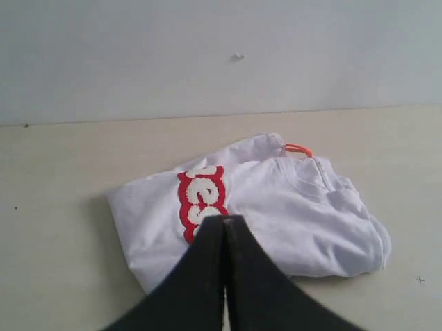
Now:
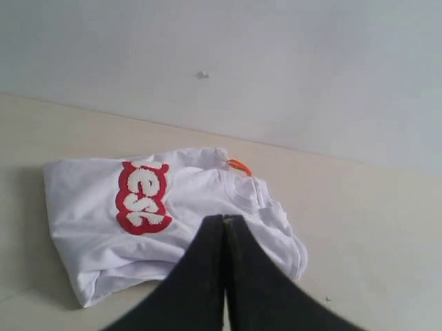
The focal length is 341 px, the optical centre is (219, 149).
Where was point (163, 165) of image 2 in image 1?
[218, 168]
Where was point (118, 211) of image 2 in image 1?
[185, 228]
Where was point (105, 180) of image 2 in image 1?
[166, 197]
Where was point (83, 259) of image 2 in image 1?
hidden
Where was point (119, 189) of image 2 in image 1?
[180, 204]
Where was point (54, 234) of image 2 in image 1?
[131, 265]
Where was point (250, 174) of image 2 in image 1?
[310, 154]
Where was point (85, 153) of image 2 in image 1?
[142, 169]
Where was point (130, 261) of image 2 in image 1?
hidden
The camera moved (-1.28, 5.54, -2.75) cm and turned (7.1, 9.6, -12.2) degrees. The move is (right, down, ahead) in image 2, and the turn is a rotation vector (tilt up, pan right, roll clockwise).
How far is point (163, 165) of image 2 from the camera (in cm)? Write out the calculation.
In image 1: (218, 168)
Lens distortion: small
Corrected for the turn = (218, 168) rotated by (-7.1, -9.6, 12.2) degrees = (151, 204)
Shift in y = 204 - 165 = 39 px
Pixels from centre = 204 - 149 = 55 px
Depth = (focal length * move down - pixels from centre * move ahead) / shift = (341 * 5.54 - 55 * (-2.75)) / 39 = (1889.14 - (-151.25)) / 39 = 2040.39 / 39 = 52.3 cm
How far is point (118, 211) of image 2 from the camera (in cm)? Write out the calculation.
In image 1: (185, 228)
Lens distortion: small
Corrected for the turn = (185, 228) rotated by (-7.1, -9.6, 12.2) degrees = (102, 262)
Shift in y = 262 - 211 = 51 px
Pixels from centre = 262 - 149 = 113 px
Depth = (focal length * move down - pixels from centre * move ahead) / shift = (341 * 5.54 - 113 * (-2.75)) / 51 = (1889.14 - (-310.75)) / 51 = 2199.89 / 51 = 43.1 cm
